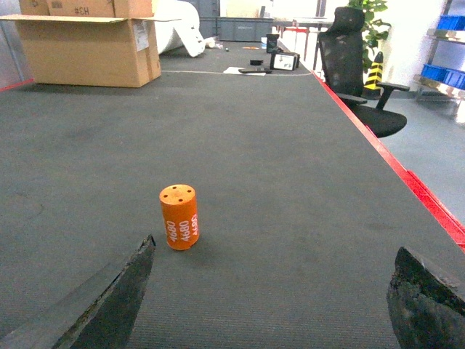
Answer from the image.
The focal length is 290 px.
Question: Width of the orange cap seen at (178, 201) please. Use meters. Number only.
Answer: 0.041

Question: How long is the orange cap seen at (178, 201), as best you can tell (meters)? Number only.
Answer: 0.088

